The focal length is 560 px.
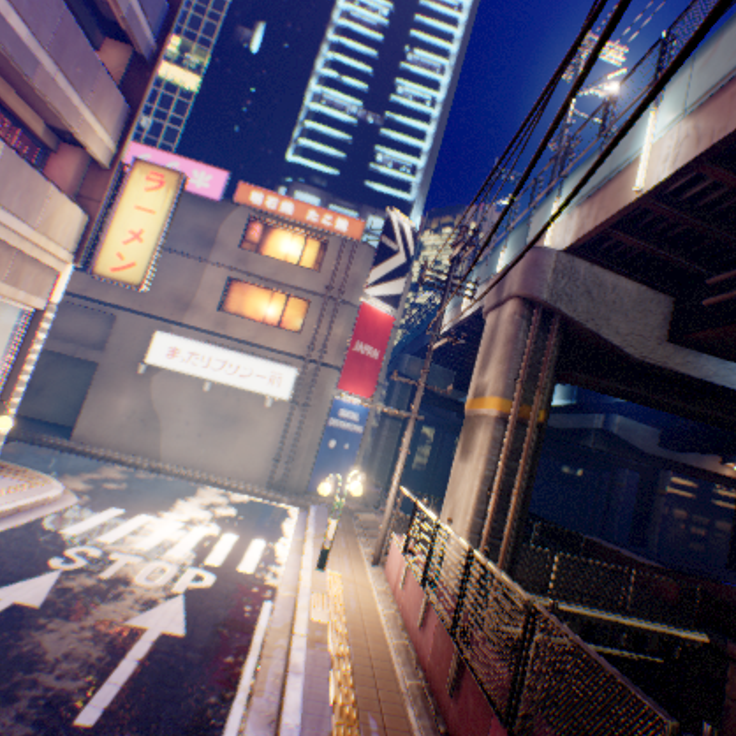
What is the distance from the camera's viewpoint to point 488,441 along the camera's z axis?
1451 cm

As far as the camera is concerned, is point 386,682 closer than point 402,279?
Yes

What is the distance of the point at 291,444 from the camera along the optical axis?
2543cm

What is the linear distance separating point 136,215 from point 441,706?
1354 centimetres

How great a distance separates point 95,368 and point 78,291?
5385mm

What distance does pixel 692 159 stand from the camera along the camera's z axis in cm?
897

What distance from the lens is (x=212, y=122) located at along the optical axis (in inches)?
2163

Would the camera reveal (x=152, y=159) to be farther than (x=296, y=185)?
No

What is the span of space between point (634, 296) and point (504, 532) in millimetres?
7131

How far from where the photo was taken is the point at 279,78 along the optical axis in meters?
55.8

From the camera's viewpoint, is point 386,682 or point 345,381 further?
point 345,381

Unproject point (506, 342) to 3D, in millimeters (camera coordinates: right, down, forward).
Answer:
(3793, -720, 14839)

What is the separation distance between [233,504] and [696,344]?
15.8 meters

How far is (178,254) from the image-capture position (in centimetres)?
2576

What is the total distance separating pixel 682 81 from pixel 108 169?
14.1 metres

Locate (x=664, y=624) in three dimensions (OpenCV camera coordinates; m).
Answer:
(9.05, 7.73, 16.55)

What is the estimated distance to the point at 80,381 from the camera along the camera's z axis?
96.4 feet

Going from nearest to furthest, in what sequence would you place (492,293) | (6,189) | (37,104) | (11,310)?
1. (6,189)
2. (37,104)
3. (11,310)
4. (492,293)

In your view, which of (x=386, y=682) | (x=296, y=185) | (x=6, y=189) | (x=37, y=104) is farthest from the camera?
(x=296, y=185)

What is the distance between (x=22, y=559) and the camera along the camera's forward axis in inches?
427

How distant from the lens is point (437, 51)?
5729 centimetres

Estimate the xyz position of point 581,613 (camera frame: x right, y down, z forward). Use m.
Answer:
(6.46, 7.28, 16.58)

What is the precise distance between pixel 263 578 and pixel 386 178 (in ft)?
161
